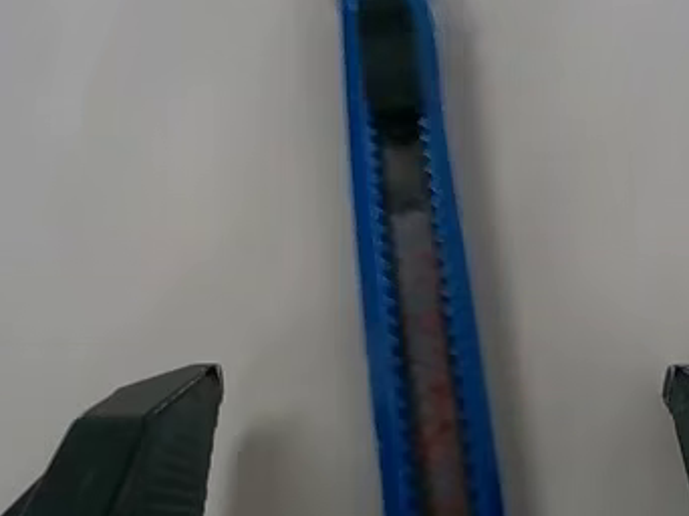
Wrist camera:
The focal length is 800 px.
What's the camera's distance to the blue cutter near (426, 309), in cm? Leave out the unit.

11.1

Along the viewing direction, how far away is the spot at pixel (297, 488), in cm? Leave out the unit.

10.4

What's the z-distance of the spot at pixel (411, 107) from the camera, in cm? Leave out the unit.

12.3

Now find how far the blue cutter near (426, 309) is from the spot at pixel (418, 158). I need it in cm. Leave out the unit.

2.4

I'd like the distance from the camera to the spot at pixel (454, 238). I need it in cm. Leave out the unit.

11.5

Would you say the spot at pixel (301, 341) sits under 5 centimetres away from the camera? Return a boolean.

False

